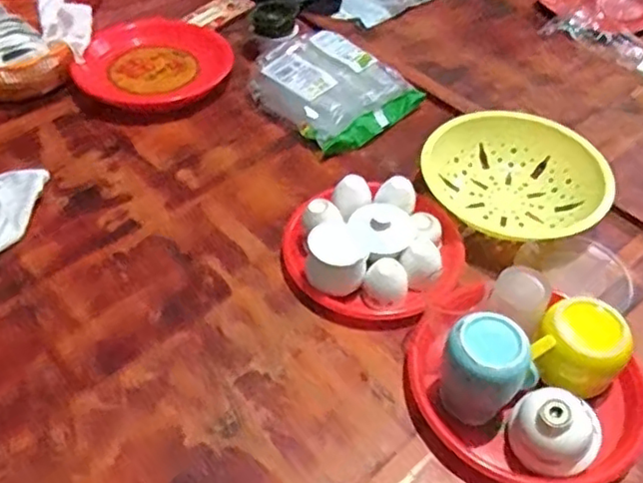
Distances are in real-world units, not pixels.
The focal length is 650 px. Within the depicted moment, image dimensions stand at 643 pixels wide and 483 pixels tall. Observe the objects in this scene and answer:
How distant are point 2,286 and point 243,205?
0.328 m

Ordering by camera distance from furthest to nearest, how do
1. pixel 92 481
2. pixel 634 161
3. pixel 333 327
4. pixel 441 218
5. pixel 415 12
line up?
pixel 415 12
pixel 634 161
pixel 441 218
pixel 333 327
pixel 92 481

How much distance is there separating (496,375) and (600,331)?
132 mm

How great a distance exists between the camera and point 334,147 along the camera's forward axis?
0.972 meters

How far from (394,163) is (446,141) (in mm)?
88

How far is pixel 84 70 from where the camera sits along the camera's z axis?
1.058 metres

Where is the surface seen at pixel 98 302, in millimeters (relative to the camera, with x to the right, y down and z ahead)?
(-276, 76, 800)

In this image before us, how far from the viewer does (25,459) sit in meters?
0.666

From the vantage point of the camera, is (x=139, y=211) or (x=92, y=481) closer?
(x=92, y=481)

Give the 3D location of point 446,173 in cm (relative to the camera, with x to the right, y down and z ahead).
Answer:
(18.0, -9.8, 93.1)

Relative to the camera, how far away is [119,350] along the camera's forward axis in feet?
2.466

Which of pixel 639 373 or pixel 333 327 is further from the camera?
pixel 333 327

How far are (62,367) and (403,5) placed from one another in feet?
2.964

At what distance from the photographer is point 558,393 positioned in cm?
62.6

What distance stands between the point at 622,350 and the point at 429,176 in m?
0.358

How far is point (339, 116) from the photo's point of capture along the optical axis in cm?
97.9

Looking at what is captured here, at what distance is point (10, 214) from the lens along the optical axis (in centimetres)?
87.5

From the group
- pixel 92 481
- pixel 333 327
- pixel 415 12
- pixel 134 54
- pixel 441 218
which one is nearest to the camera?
pixel 92 481

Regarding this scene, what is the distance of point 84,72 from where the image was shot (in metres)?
1.058

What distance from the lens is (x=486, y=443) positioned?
2.220 feet

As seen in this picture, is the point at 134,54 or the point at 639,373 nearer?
the point at 639,373

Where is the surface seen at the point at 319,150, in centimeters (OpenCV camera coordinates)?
(-0.4, -13.8, 98.0)

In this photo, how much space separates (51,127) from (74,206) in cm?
19.5
